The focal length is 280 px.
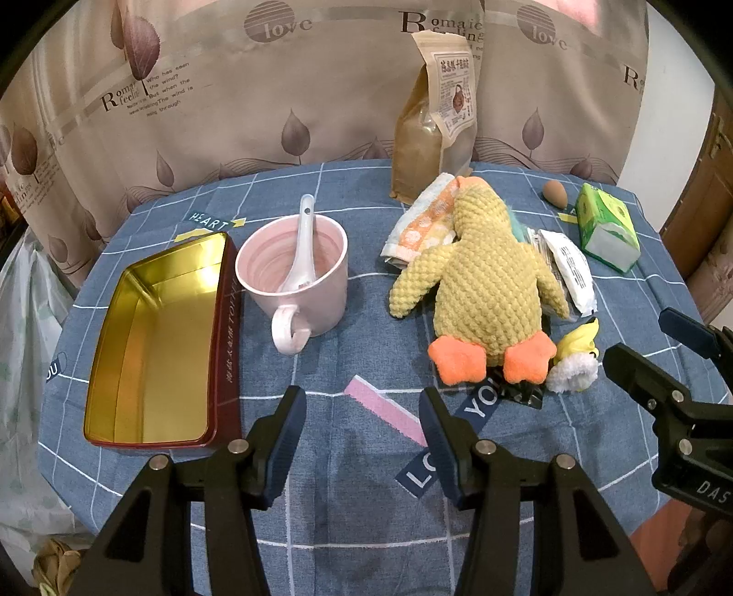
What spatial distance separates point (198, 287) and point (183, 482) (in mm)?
295

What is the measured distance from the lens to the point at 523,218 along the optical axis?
34.0 cm

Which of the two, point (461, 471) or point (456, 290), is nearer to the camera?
point (461, 471)

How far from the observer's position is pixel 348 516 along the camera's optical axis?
0.166 metres

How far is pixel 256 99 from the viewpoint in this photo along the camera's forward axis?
0.336 meters

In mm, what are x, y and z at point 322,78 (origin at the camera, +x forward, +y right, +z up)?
(320, -61, 370)

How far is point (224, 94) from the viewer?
313 millimetres

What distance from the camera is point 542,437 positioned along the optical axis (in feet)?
0.602

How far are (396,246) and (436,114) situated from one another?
169 millimetres

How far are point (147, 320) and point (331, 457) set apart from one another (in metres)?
0.285

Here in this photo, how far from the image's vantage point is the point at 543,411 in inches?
7.84

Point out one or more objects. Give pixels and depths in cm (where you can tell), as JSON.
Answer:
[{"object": "white spoon", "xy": [296, 270], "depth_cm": 25.8}, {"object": "yellow plush duck", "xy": [486, 284], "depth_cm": 19.0}, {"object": "white pompom", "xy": [575, 358], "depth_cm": 17.6}, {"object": "orange-and-white cloth", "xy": [424, 220], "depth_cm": 26.6}, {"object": "brown snack bag", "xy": [435, 114], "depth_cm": 24.6}, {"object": "green tissue pack", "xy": [605, 227]}]

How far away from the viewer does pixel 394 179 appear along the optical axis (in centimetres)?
34.7

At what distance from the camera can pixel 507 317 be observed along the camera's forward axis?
0.592 feet

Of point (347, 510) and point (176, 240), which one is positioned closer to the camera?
point (347, 510)

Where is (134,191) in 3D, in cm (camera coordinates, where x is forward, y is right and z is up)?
(43.6, -51.4, 28.2)

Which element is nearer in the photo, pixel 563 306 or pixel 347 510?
pixel 347 510

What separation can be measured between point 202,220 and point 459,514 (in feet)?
1.638
